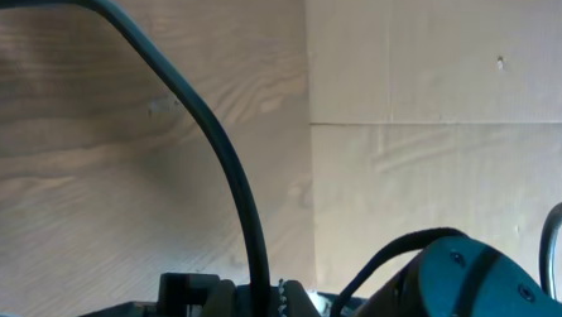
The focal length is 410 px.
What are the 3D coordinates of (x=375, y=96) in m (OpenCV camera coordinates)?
(0.193, -0.127, 0.854)

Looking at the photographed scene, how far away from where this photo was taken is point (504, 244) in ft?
2.730

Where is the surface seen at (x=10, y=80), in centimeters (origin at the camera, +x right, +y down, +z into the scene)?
(-17.9, -5.2, 26.1)

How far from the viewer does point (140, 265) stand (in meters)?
0.392

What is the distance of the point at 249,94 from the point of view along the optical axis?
0.613 metres

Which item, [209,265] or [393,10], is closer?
[209,265]

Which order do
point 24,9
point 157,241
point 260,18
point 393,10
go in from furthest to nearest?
point 393,10, point 260,18, point 157,241, point 24,9

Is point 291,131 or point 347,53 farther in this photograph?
point 347,53

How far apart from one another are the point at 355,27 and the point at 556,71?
36.3 cm

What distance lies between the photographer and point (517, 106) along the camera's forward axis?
2.516ft

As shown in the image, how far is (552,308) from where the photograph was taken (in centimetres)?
14.8

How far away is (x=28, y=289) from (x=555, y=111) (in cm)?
83.1

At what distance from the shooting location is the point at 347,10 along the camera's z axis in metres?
0.833

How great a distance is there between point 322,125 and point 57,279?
681 millimetres

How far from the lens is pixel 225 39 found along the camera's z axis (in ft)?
1.757

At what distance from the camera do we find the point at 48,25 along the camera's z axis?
0.287 metres

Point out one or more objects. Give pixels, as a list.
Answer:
- black cable (233,169)

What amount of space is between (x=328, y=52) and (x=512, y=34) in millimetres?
333
